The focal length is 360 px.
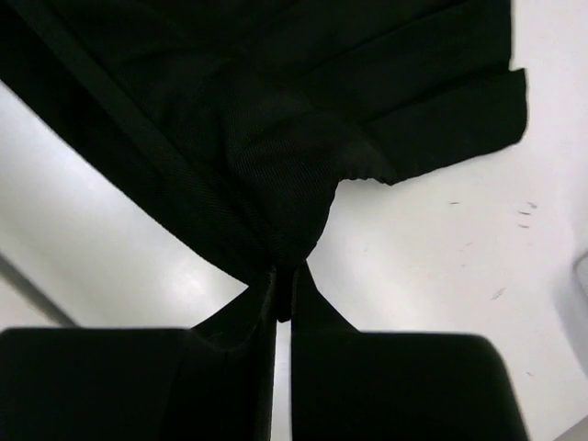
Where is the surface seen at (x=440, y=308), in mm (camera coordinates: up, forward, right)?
(-94, 373, 144)

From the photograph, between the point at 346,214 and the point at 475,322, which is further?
the point at 475,322

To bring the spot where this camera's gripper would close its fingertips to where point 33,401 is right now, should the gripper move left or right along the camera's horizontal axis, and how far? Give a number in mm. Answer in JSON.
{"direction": "left", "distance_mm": 17}

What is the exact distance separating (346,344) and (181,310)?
325mm

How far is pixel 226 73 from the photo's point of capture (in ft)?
0.784

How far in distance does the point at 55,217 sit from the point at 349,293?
0.266 metres

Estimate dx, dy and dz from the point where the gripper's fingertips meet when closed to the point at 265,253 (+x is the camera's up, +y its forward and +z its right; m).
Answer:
(0.003, 0.016, -0.011)

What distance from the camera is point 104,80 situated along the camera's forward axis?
0.220 m

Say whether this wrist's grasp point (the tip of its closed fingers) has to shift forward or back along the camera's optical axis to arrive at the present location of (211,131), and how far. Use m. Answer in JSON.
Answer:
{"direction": "forward", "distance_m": 0.068}

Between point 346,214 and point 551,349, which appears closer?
point 346,214

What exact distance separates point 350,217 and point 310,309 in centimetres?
24.9

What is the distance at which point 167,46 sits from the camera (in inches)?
9.33

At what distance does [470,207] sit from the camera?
0.352 m

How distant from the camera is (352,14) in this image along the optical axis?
28.2 cm

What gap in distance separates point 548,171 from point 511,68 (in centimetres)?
11.0

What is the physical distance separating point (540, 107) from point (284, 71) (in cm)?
24.9

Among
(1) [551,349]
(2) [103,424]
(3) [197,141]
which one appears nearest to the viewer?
(2) [103,424]

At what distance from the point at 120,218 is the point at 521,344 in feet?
1.429

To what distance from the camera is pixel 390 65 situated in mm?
295

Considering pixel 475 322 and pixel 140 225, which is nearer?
pixel 140 225

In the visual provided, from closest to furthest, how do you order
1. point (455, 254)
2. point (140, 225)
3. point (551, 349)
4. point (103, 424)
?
1. point (103, 424)
2. point (140, 225)
3. point (455, 254)
4. point (551, 349)

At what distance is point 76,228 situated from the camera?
29.7cm

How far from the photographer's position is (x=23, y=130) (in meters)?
0.273

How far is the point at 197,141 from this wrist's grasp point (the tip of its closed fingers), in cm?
10.8

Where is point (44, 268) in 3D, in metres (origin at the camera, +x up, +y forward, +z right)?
(-0.043, 0.300, -0.217)

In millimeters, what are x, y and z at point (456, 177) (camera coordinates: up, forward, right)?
(38, 343, 147)

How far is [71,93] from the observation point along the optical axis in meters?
0.233
